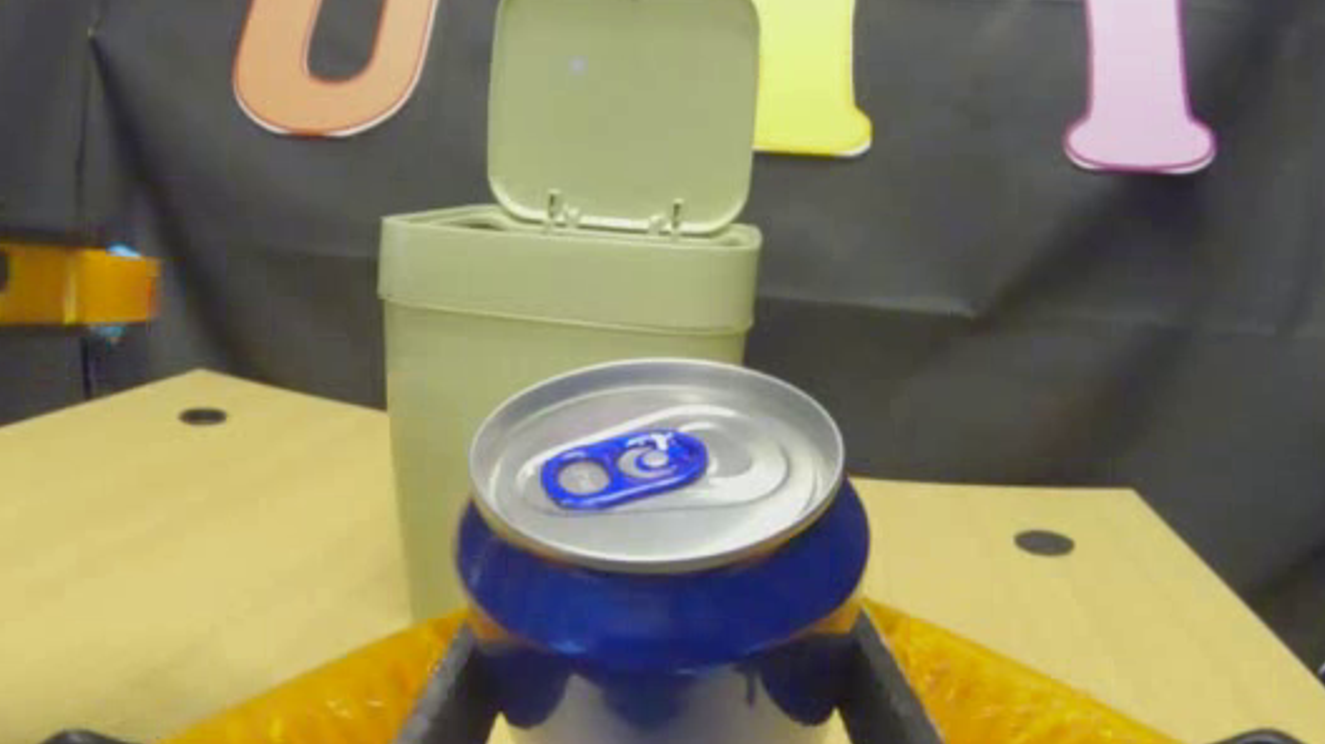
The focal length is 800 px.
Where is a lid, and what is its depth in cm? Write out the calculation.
Location: (619, 43)
Edges: (491, 94), (755, 109)
Size in the image = sqrt((755 - 491)^2 + (109 - 94)^2) = 264 px
Actual size: about 19.1 cm
Depth = focal length * actual size / size in the image = 800 * 19.1 / 264 = 57.9 cm
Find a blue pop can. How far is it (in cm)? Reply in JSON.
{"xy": [662, 534], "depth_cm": 9.6}
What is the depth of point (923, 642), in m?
0.115
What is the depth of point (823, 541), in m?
0.103
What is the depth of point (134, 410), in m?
0.764
